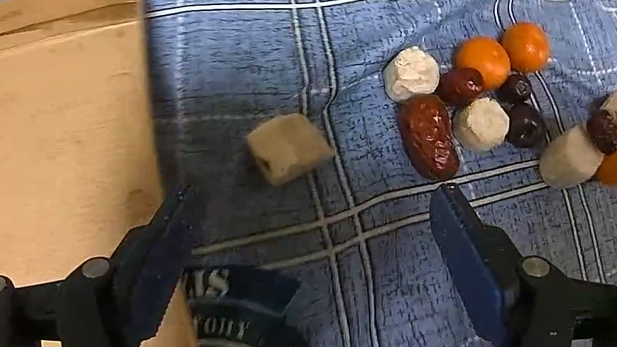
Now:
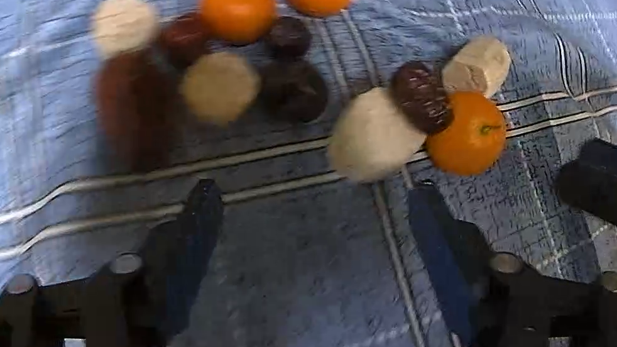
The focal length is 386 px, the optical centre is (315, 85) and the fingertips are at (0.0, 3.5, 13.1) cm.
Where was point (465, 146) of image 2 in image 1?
out of view
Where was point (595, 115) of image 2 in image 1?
out of view
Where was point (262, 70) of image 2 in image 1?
[508, 111]
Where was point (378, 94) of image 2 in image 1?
[578, 129]
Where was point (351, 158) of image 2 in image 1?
[561, 172]
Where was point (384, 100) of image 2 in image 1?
[582, 134]
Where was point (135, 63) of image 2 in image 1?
[435, 103]
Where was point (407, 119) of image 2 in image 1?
[595, 146]
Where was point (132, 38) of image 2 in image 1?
[426, 83]
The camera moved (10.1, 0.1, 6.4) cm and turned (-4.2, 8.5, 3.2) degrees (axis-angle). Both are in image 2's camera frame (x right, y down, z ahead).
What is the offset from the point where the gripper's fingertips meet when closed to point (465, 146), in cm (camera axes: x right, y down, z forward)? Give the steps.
In image 1: out of view, so can't triangulate
Estimated depth ≈ 14.6 cm
Right of the camera ≈ 6.0 cm
Down from the camera ≈ 2.5 cm
Offset = (right, down, depth) − fingertips = (6.0, 2.5, 14.6) − (0.0, 3.5, 13.1) = (6.0, -1.0, 1.5) cm
If I closed now, would that point be between the fingertips? no
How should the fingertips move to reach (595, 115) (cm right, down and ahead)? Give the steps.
In image 1: out of view, so can't triangulate
Estimated depth ≈ 20.4 cm
Right of the camera ≈ 18.3 cm
Down from the camera ≈ 2.0 cm
Offset = (right, down, depth) − fingertips = (18.3, 2.0, 20.4) − (0.0, 3.5, 13.1) = (18.3, -1.5, 7.3) cm
If I closed now, would that point be between the fingertips? no
